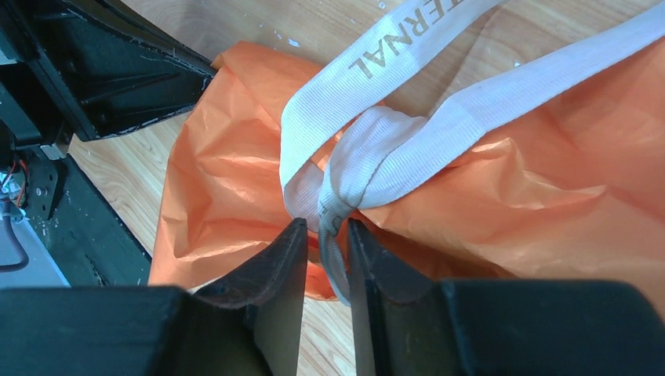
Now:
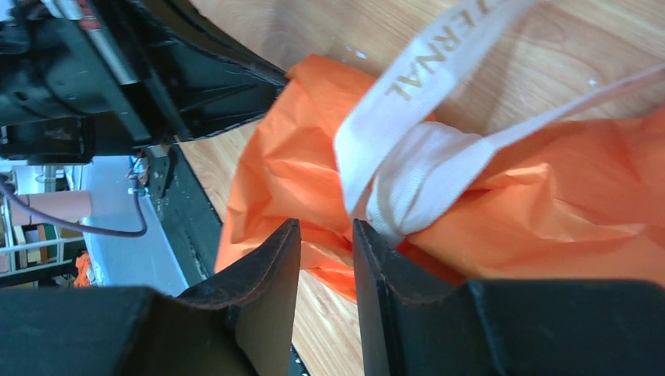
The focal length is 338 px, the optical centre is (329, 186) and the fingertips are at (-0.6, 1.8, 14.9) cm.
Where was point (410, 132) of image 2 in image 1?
[360, 118]
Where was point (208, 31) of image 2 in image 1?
[114, 7]
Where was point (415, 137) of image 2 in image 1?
[363, 125]
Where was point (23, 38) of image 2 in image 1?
out of view
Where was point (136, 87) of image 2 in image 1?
[18, 69]
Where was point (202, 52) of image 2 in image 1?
[110, 31]
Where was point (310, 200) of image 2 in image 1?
[257, 198]
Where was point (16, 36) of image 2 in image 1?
out of view
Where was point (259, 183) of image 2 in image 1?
[196, 185]
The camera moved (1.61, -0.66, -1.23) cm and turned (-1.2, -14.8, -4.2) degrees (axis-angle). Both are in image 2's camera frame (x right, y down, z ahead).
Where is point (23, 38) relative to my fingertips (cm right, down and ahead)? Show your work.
In image 1: out of view, so can't triangulate
Depth by eye ≈ 17.4 cm
Right of the camera ≈ -15.9 cm
Down from the camera ≈ -7.7 cm
Offset = (right, down, depth) - fingertips = (-15.9, -7.7, 17.4) - (-0.6, 1.8, 14.9) = (-15.3, -9.5, 2.5) cm
Would the fingertips close on that exact spot? no
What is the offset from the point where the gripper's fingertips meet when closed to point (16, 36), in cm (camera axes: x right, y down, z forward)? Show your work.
In image 1: out of view, so can't triangulate
Depth by eye ≈ 17.4 cm
Right of the camera ≈ -16.3 cm
Down from the camera ≈ -7.8 cm
Offset = (right, down, depth) - fingertips = (-16.3, -7.8, 17.4) - (-0.6, 1.8, 14.9) = (-15.7, -9.6, 2.5) cm
Would the fingertips close on that exact spot? no
